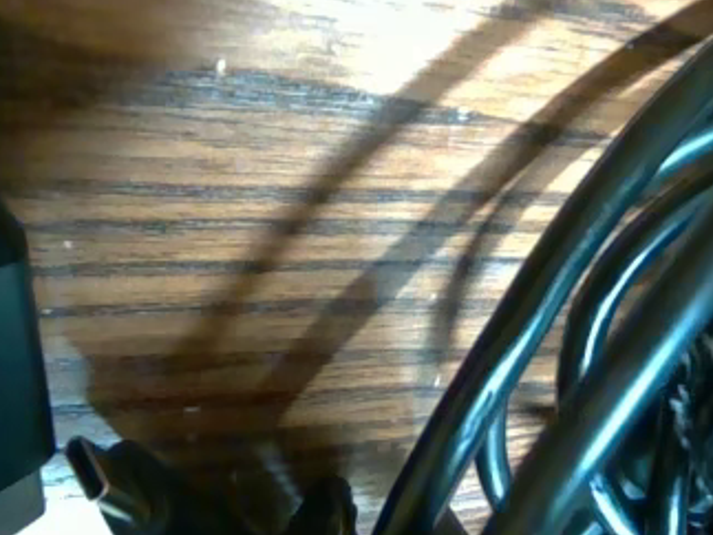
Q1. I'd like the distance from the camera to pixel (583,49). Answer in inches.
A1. Pixel (583,49) sits about 2.8in away.

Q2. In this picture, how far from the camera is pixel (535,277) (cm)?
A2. 6.9cm.

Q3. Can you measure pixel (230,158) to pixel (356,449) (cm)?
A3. ~4.5cm

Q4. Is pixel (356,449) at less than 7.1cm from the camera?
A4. no

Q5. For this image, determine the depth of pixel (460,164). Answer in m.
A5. I'd estimate 0.074m.

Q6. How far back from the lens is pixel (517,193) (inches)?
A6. Pixel (517,193) sits about 3.1in away.

